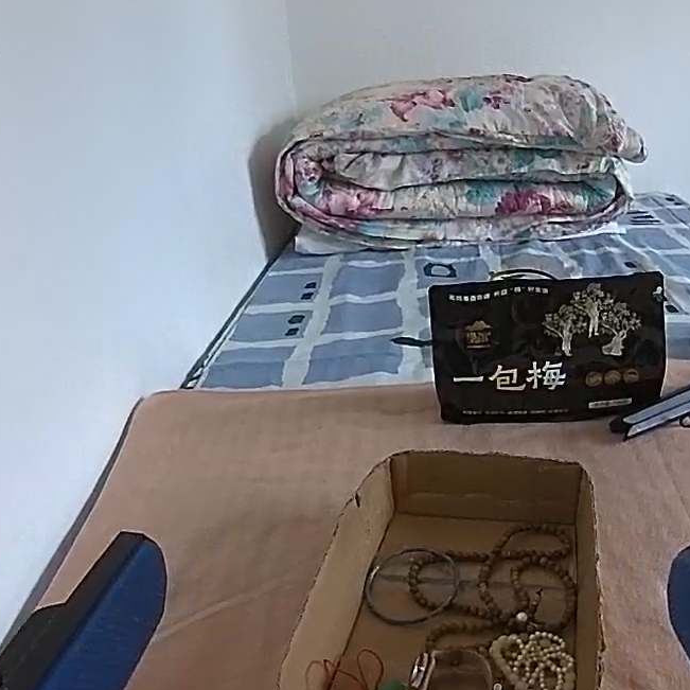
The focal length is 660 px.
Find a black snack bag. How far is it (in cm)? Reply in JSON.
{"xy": [548, 352], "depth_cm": 63.4}
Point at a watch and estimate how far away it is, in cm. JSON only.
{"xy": [457, 673], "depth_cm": 38.1}
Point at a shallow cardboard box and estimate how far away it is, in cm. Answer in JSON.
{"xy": [345, 553], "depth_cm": 44.2}
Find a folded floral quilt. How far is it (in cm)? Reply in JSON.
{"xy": [457, 160], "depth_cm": 123.7}
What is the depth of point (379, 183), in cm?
124.0
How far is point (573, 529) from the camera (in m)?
0.503
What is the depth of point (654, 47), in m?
1.534
